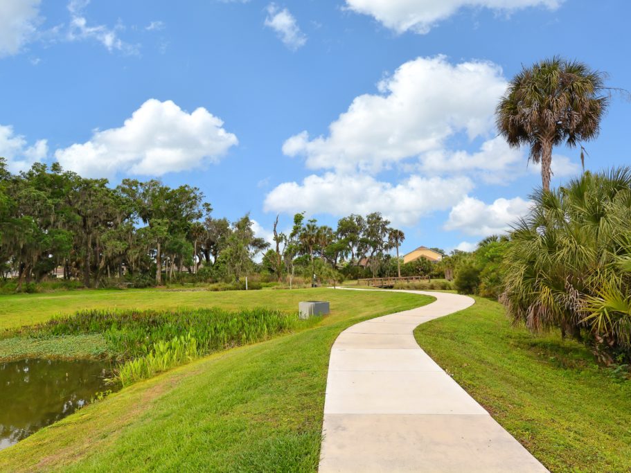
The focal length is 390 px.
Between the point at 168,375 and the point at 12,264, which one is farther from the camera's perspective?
the point at 12,264

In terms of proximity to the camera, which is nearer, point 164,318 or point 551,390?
point 551,390

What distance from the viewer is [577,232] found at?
25.0 ft

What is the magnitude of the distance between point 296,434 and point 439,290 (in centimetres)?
2725

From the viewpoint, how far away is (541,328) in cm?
836

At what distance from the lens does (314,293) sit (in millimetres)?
26171

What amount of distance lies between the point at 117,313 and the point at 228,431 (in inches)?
660

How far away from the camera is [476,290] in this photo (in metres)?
22.7

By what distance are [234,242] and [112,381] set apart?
131ft

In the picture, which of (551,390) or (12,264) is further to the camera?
(12,264)

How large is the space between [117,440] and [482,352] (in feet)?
21.7

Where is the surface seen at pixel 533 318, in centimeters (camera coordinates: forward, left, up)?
(813, -453, -172)

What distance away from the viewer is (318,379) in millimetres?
5406

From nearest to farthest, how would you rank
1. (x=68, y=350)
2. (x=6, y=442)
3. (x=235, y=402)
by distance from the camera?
1. (x=235, y=402)
2. (x=6, y=442)
3. (x=68, y=350)

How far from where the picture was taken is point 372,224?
7130cm

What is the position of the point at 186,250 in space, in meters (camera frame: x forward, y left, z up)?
(46.82, 15.66, -1.71)

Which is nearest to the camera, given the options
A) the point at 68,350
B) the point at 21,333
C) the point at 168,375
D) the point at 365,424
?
the point at 365,424

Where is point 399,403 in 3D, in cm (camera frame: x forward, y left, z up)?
(443, -95, -190)

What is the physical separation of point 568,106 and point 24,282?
4756 centimetres

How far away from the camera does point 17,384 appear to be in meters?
9.34

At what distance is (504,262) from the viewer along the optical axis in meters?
9.14

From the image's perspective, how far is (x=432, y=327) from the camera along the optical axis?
9.83m

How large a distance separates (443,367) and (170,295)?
23806mm
